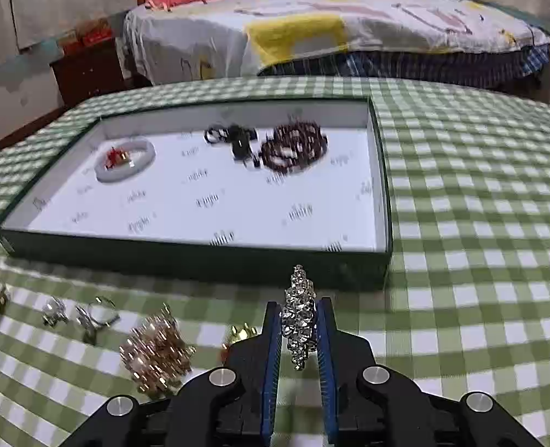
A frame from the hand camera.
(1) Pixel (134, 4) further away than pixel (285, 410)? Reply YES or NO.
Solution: YES
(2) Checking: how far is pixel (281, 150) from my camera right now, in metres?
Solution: It's roughly 0.305 meters from the lens.
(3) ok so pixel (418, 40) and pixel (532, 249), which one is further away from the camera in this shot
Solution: Pixel (418, 40), by depth.
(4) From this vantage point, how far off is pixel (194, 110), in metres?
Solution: I'd estimate 0.356 meters.
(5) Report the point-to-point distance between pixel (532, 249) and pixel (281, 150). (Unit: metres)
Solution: ~0.230 meters
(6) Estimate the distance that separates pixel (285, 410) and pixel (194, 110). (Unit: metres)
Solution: About 0.318 meters apart.
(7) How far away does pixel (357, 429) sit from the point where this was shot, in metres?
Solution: It's about 0.060 meters away.
